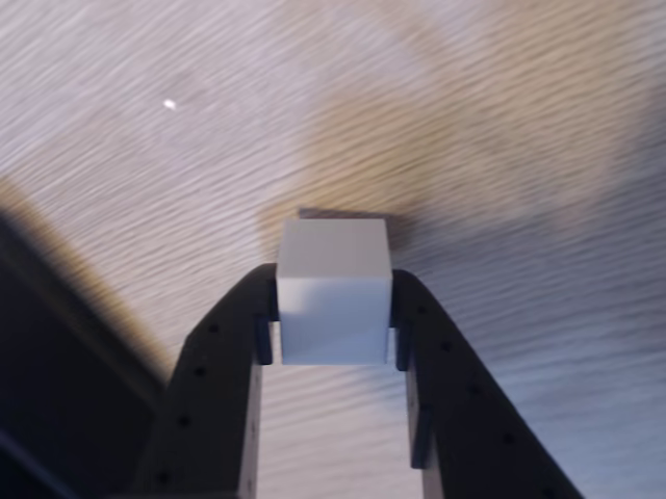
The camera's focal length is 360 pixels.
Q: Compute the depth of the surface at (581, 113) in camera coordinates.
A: 4.4in
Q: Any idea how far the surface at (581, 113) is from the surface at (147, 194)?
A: 6.0in
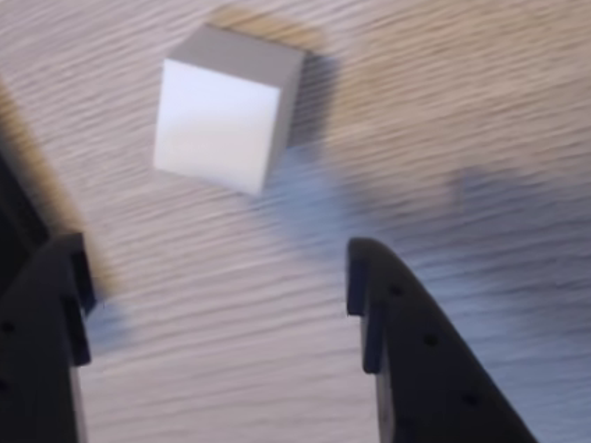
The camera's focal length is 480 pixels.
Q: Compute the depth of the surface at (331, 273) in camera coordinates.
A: 6.0in
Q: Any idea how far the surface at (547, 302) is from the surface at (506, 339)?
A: 0.6in
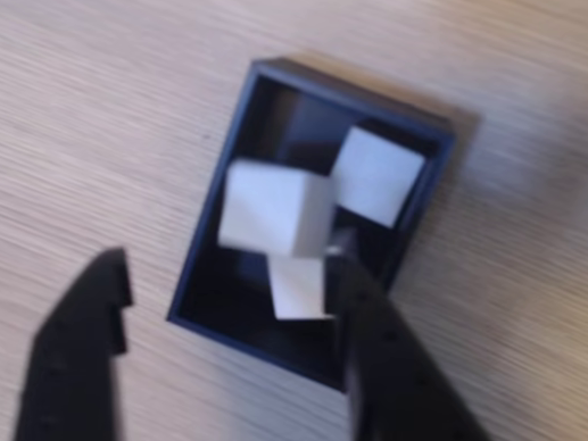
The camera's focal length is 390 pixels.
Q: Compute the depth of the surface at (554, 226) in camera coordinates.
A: 7.2in
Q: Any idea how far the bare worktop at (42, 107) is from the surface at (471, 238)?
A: 8.8in
